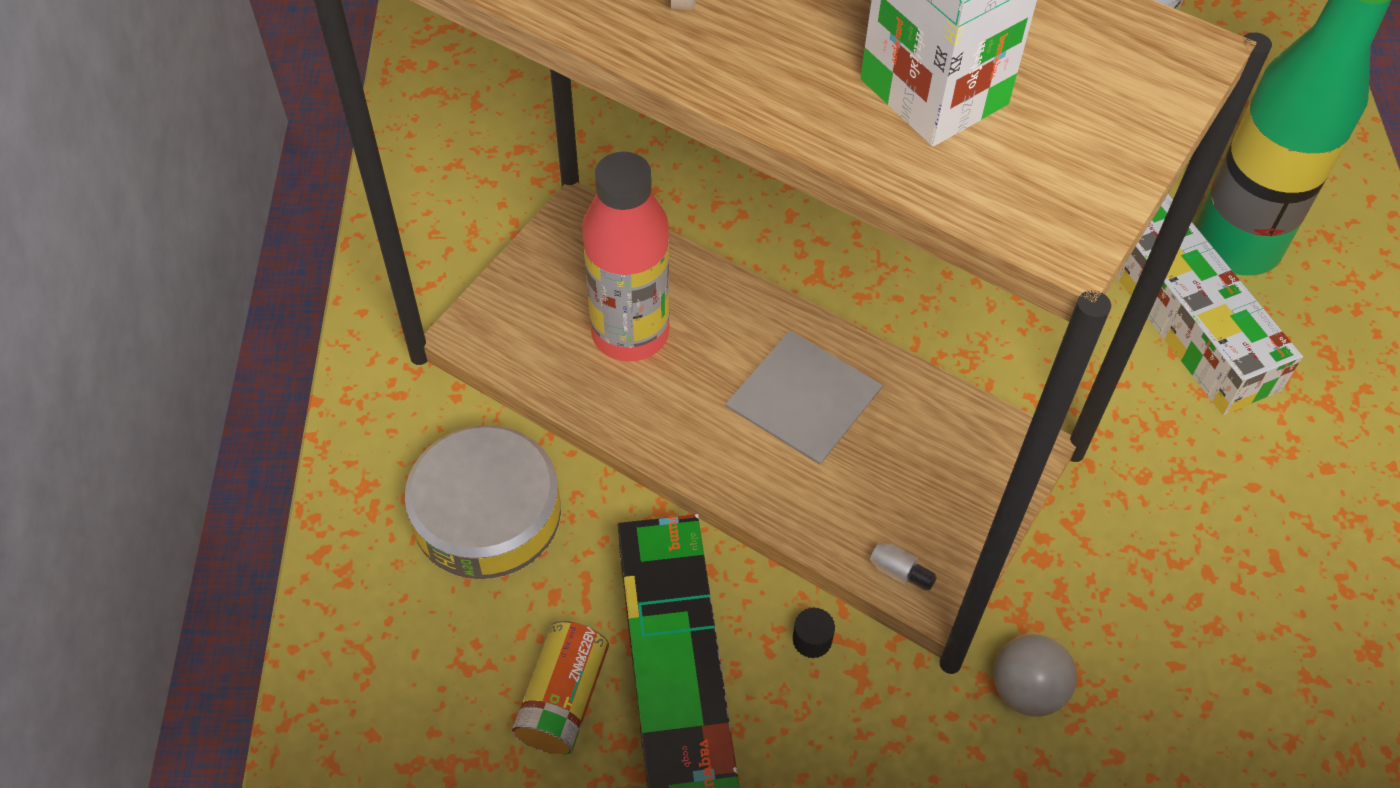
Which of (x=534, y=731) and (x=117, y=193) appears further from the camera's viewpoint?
(x=117, y=193)

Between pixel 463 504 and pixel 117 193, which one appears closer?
pixel 463 504

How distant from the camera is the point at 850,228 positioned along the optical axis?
0.954 meters

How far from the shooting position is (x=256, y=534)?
5.311 ft

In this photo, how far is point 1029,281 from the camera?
0.525 metres

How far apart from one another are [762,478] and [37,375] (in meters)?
0.700

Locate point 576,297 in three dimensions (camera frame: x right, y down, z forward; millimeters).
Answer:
(-77, -60, 900)

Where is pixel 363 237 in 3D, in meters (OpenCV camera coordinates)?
(-0.220, -0.102, 0.945)

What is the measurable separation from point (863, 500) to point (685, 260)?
0.202 meters

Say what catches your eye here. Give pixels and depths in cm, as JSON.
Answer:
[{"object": "ball", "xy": [1035, 675], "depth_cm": 73.9}, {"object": "plug", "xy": [901, 566], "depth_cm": 78.3}]

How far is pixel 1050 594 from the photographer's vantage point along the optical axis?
809 millimetres

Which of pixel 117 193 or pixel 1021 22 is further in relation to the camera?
pixel 117 193

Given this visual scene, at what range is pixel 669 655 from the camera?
0.746 metres

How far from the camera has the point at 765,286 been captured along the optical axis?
90.7 centimetres

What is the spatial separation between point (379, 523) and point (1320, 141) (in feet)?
1.920

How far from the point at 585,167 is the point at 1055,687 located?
0.468 metres

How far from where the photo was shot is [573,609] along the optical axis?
800 millimetres

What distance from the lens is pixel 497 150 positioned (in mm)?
988
